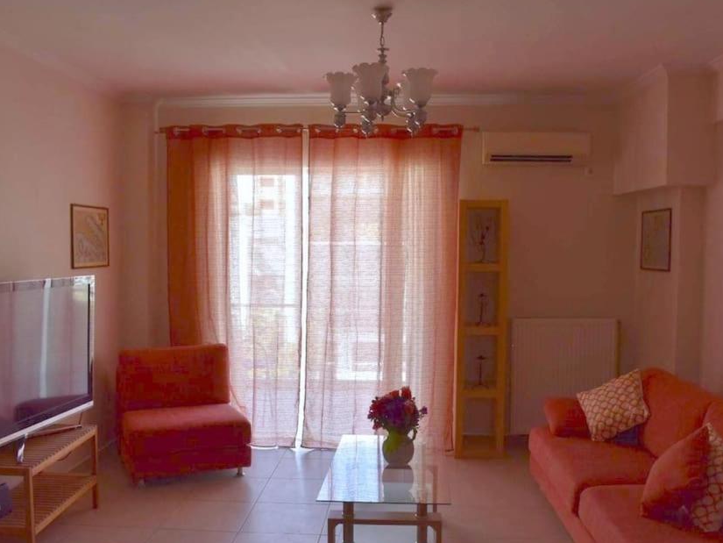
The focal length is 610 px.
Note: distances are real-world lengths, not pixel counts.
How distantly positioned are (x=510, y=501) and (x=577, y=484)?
32.1 inches

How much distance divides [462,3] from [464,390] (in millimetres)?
2636

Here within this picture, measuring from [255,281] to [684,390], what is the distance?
292 centimetres

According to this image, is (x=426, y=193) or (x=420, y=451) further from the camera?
(x=426, y=193)

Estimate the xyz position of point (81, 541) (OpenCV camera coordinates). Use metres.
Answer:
(-1.45, 1.39, 3.15)

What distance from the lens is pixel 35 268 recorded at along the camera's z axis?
3.60 metres

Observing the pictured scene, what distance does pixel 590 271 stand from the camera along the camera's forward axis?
4.58 meters

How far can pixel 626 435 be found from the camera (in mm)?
3495

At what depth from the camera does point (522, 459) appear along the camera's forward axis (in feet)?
14.2

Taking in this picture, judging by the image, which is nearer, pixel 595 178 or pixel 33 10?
pixel 33 10

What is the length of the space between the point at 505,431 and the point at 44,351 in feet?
10.4

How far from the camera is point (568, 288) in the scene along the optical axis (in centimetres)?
458

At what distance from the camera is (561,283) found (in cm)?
458

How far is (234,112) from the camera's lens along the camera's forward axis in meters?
4.67

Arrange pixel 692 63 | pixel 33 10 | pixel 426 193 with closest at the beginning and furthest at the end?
pixel 33 10
pixel 692 63
pixel 426 193

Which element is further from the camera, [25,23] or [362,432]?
[362,432]

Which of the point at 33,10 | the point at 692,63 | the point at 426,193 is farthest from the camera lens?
the point at 426,193

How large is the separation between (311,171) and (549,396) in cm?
245

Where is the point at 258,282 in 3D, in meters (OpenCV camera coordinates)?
(-0.77, 0.09, 4.56)

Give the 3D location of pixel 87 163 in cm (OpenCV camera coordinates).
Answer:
(-186, -73, 416)

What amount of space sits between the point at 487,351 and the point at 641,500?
6.83ft

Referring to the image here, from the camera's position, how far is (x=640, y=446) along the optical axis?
11.2 feet

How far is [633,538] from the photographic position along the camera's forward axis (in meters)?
2.32
